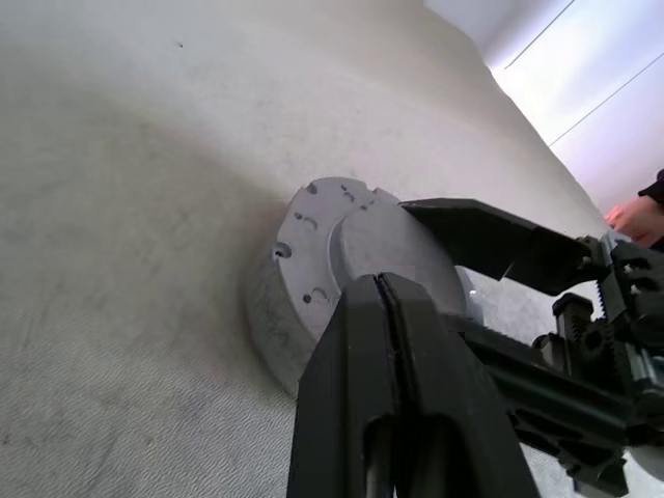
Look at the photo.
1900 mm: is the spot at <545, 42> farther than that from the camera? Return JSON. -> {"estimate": false}
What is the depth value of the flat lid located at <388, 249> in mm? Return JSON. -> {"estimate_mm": 145}
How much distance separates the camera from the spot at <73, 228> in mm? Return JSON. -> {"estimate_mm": 127}
